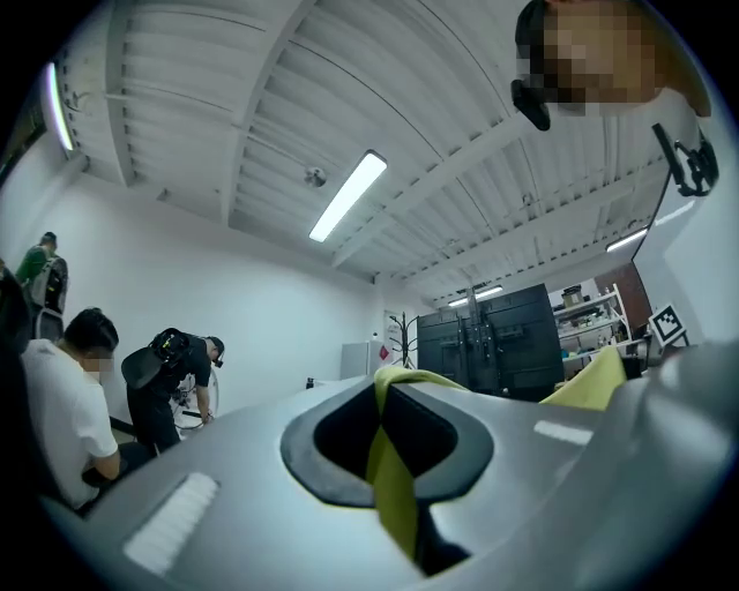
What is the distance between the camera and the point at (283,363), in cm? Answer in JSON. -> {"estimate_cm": 187}
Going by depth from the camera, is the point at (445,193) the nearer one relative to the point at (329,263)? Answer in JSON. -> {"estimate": true}
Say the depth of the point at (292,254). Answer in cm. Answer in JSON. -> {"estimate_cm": 236}
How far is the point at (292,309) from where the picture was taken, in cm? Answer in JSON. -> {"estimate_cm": 214}
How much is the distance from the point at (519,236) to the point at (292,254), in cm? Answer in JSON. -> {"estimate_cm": 320}
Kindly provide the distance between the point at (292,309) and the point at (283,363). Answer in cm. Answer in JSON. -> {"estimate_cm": 68}
